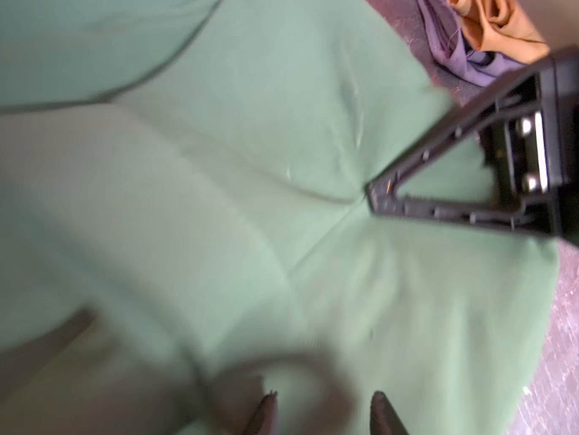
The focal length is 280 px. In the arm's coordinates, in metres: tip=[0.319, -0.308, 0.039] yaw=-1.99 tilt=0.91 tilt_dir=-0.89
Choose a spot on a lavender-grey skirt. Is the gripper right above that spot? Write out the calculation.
Lavender-grey skirt: pixel (452, 47)
Where the gripper would land: (313, 403)
Offset right in the image ≈ 0.128 m
Offset up in the image ≈ 0.239 m
Image right, in the arm's axes = (cos(yaw), sin(yaw)) = (cos(-1.99), sin(-1.99)) = (-0.407, -0.913)
Image up, in the arm's axes = (-sin(yaw), cos(yaw)) = (0.913, -0.407)
Move = offset right × image right + offset up × image up = 0.128 × (-0.407, -0.913) + 0.239 × (0.913, -0.407) = (0.166, -0.214) m
New position = tip + move = (0.319, -0.308) + (0.166, -0.214) = (0.485, -0.522) m
Length of the move = √(0.166² + (-0.214)²) = 0.271 m
Lined up (within 0.02 m)? 0.271 ≥ 0.02, so no
